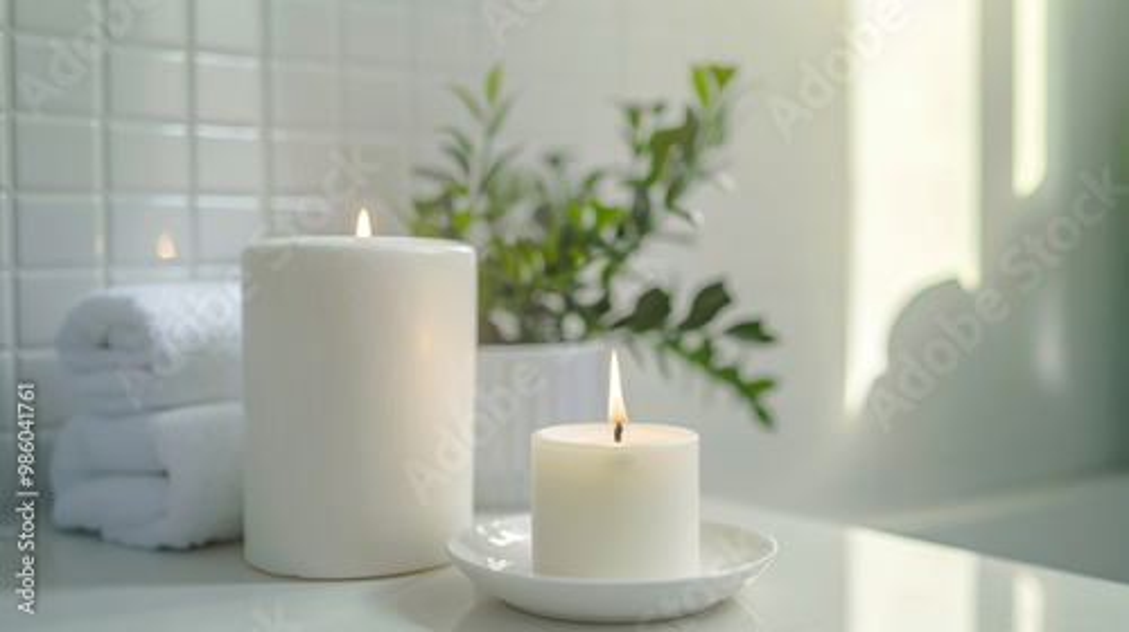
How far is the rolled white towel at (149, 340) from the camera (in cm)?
77.3
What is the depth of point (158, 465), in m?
0.762
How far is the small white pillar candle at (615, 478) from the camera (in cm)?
58.7
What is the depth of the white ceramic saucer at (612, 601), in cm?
56.6
